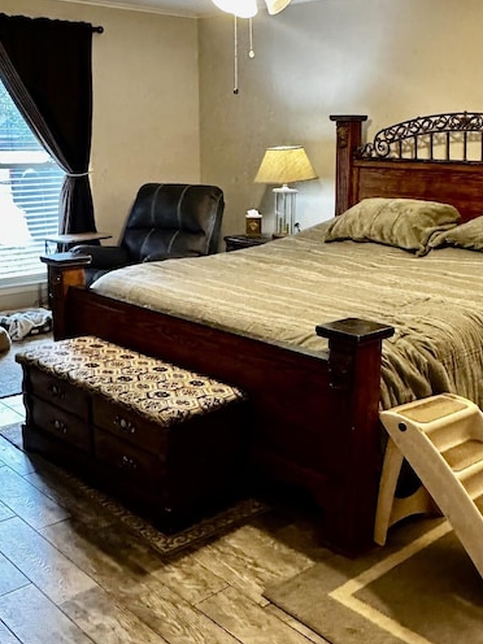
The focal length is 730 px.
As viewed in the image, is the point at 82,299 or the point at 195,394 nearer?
the point at 195,394

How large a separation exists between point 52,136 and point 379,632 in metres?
4.53

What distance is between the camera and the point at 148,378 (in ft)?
9.79

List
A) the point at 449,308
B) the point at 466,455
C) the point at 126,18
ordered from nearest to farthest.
the point at 466,455 → the point at 449,308 → the point at 126,18

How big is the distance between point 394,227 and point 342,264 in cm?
54

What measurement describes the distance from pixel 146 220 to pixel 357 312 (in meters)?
3.29

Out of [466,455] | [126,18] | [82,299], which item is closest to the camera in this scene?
[466,455]

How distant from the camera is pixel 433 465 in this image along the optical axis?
2326 millimetres

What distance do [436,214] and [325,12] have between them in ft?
6.40

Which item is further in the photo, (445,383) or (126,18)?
(126,18)

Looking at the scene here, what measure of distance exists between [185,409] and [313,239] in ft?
7.67

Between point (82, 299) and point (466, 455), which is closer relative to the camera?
point (466, 455)

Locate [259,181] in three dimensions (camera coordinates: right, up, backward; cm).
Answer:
(13, 104, -539)

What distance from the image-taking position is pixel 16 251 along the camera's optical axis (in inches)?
230

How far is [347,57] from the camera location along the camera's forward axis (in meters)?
5.18

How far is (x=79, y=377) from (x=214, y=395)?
606 millimetres

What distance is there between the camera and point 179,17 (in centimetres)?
623

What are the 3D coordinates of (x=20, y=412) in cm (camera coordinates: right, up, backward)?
(-118, -48, -401)

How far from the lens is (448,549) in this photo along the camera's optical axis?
102 inches

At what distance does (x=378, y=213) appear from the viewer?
4475mm

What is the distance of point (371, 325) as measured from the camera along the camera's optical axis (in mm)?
2429

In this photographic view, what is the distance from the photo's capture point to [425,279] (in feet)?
11.6

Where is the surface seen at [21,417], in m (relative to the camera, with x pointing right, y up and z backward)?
(-1.15, -0.50, -3.94)
